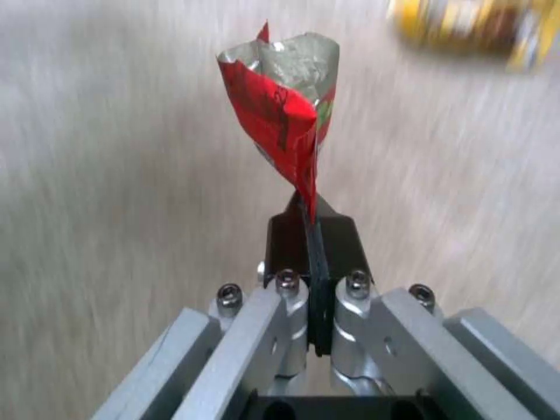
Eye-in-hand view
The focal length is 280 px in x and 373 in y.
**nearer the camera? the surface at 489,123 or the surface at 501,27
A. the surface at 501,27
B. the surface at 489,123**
B

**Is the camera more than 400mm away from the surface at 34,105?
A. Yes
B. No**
B

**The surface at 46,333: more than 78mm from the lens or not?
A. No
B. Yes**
B

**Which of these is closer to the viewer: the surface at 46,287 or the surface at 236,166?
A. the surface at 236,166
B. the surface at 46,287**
B

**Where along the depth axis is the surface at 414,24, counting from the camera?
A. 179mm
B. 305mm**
B

